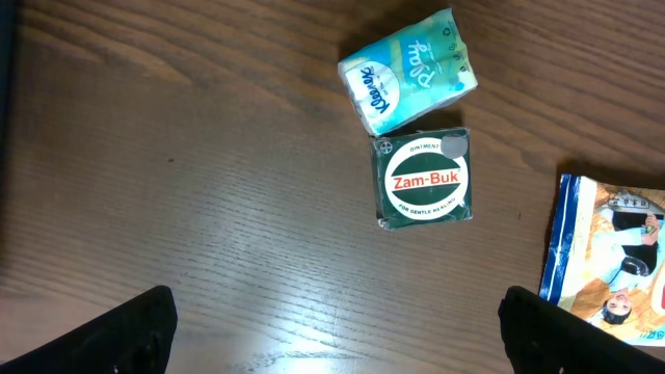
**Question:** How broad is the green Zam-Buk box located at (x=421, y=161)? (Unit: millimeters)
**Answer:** 63

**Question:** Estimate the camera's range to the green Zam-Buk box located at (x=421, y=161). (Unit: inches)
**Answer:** 8.7

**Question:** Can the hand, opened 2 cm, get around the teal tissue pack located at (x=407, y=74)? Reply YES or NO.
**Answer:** NO

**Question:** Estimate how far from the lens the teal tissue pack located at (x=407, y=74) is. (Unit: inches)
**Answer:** 8.0

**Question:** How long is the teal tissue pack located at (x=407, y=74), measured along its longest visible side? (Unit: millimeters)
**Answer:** 76

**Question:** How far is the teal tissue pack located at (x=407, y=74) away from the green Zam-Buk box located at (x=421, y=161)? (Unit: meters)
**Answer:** 0.056

